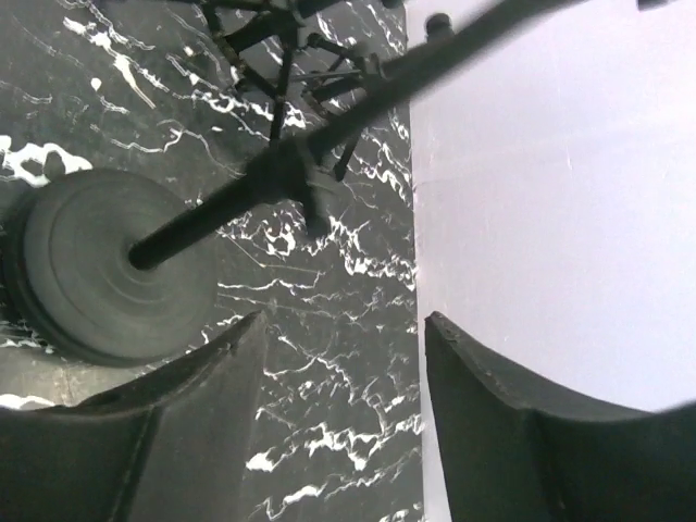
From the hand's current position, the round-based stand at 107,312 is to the left.
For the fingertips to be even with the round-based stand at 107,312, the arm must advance 3.6 centimeters.
